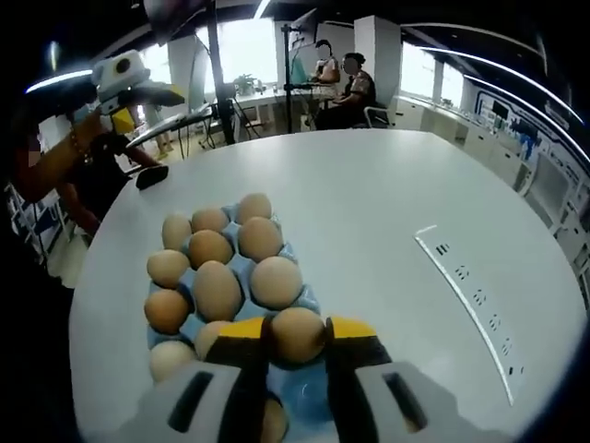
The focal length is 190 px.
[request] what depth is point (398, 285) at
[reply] 17.0 centimeters
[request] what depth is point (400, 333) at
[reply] 13.4 centimeters
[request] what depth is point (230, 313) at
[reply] 12.1 centimeters
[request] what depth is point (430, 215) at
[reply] 24.4 centimeters
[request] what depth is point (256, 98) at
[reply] 163.3 centimeters
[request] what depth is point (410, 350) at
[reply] 12.1 centimeters
